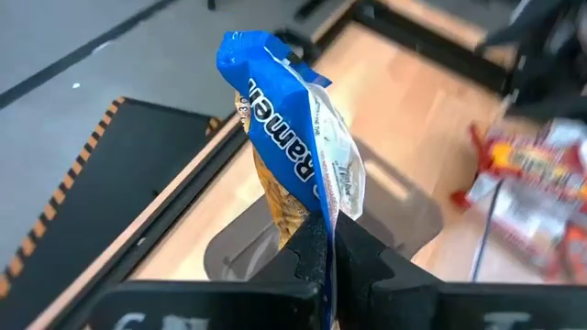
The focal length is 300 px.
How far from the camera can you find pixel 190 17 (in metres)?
1.78

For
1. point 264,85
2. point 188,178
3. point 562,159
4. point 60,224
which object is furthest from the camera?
point 60,224

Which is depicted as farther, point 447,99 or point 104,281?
point 447,99

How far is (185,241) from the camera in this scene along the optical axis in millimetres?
307

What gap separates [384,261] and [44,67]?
1893mm

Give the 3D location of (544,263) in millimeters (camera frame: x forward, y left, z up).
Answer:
(362, -306, -118)

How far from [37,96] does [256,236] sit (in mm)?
1559

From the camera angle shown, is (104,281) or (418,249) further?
(418,249)

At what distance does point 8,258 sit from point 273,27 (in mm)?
1686

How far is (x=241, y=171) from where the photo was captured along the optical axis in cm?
35.8

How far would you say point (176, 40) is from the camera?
1658 millimetres

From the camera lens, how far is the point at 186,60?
62.73 inches

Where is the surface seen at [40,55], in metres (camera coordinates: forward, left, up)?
(1.443, 1.254, 0.553)

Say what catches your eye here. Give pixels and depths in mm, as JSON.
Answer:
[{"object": "blue-and-yellow noodle packet", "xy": [292, 147], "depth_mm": 106}]

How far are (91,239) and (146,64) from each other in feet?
3.06

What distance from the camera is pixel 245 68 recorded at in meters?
0.12

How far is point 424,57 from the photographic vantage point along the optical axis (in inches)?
21.18

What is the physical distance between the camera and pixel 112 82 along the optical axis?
1.44 m
